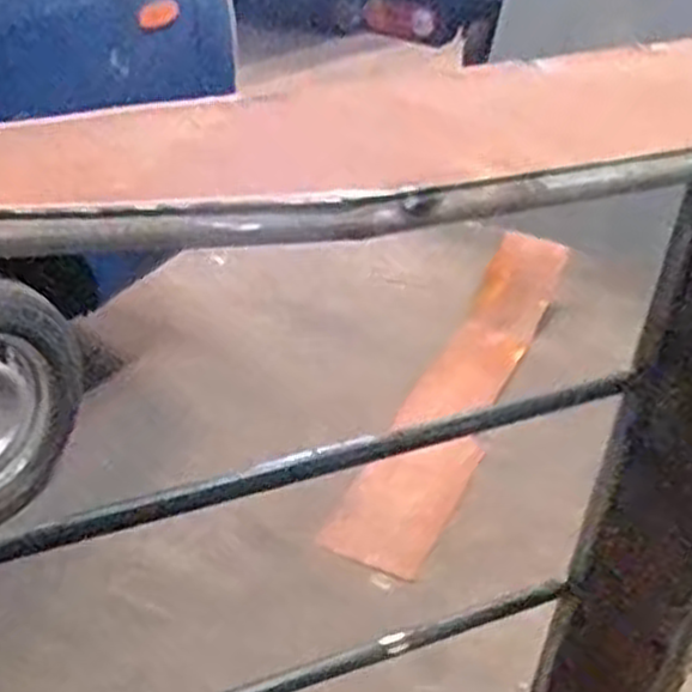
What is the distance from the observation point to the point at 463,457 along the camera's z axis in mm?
2227

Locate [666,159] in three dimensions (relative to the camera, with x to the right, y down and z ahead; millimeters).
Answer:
(195, -112, 629)

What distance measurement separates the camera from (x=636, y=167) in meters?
0.620

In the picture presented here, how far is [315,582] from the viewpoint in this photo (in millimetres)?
2109

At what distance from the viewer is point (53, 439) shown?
2137 mm

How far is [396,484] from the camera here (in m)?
2.233

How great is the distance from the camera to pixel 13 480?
2100mm

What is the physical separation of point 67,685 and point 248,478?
4.705 ft

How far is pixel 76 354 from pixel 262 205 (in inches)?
68.60

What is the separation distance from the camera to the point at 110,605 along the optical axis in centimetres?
208.6

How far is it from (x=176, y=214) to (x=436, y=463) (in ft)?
5.938

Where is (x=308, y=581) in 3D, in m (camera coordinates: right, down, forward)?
(-0.093, 0.558, 2.111)

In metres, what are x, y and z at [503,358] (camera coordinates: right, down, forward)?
(0.453, 0.052, 2.842)

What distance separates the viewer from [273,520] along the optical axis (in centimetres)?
218.6

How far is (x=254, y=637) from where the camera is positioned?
2052mm

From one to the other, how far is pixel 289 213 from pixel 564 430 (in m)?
1.743
